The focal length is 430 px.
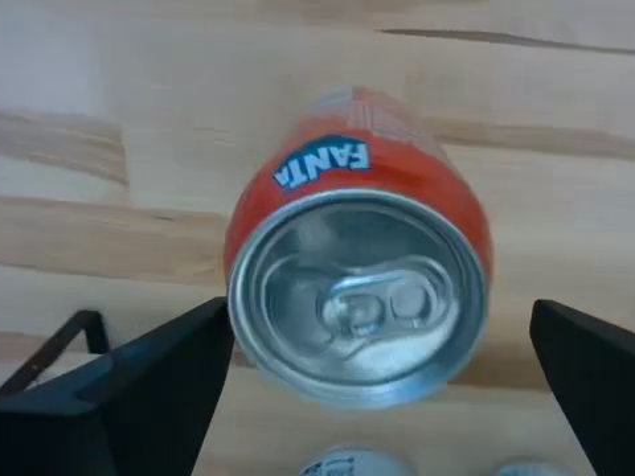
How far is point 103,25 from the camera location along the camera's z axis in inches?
7.53

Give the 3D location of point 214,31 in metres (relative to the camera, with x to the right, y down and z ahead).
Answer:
(-0.044, -0.089, 0.187)

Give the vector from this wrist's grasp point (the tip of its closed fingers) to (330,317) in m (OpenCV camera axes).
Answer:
(-0.014, -0.003, -0.015)

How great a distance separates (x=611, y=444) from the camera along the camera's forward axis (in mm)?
76

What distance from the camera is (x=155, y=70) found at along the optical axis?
19.7cm

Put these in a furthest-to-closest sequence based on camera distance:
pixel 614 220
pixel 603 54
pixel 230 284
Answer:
pixel 614 220 > pixel 603 54 > pixel 230 284

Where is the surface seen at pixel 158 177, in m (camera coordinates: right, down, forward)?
(-0.079, -0.030, 0.218)

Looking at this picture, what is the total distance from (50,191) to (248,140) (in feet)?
0.356

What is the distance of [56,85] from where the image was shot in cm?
20.4

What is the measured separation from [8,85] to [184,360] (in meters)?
0.197

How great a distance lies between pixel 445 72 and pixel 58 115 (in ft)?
0.592

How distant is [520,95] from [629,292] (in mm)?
127

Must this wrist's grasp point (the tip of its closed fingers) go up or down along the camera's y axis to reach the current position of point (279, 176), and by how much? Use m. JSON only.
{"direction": "up", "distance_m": 0.033}

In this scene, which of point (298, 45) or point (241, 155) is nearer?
point (298, 45)

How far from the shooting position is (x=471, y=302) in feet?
0.288

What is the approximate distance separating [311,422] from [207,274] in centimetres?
9.6

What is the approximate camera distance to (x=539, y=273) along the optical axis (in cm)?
21.9

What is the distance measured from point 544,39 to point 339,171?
145mm

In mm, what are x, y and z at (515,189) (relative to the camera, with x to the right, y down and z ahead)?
(96, -23, 202)

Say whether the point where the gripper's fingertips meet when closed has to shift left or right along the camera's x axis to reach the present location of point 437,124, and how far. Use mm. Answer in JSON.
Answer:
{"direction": "right", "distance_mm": 38}

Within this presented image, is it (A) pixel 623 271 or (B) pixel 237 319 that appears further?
(A) pixel 623 271

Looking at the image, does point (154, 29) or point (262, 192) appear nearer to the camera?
point (262, 192)

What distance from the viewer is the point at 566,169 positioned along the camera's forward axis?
0.641ft

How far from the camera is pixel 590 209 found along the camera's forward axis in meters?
0.202

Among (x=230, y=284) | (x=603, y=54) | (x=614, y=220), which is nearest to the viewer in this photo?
(x=230, y=284)

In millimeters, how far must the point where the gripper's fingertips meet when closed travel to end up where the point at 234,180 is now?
130

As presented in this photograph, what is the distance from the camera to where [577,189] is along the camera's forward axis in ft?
0.653
